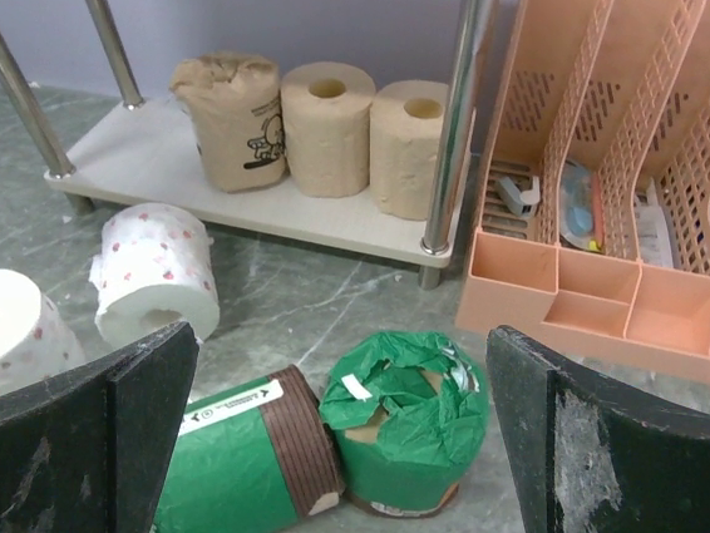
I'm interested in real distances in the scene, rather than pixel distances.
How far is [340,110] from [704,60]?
429 millimetres

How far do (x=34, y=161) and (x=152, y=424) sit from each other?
2.512 ft

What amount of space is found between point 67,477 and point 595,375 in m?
0.10

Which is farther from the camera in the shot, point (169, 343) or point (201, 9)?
point (201, 9)

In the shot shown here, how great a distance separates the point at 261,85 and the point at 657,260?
488 mm

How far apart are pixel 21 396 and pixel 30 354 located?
384 millimetres

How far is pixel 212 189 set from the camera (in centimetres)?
58.3

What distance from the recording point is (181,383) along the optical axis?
0.14 m

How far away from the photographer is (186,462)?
33.4cm

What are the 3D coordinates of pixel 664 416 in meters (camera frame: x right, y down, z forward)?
(0.049, 0.024, 0.077)

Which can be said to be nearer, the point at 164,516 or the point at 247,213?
the point at 164,516

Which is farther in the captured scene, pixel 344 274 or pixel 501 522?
pixel 344 274

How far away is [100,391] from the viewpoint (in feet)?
0.30

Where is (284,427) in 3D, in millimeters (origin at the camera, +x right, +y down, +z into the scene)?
(-50, 114, 349)

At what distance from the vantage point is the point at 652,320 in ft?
1.69

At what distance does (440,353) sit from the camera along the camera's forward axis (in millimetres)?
358

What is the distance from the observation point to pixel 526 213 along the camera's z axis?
636 millimetres

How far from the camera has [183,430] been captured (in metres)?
0.34

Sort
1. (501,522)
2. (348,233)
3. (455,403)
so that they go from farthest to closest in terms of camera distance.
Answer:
(348,233), (501,522), (455,403)

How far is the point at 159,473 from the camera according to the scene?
12.0 cm

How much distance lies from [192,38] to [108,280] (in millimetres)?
456

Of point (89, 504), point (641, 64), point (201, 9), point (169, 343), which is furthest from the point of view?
point (201, 9)

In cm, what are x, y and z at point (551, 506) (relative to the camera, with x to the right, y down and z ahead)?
(4.2, 5.1, 10.3)
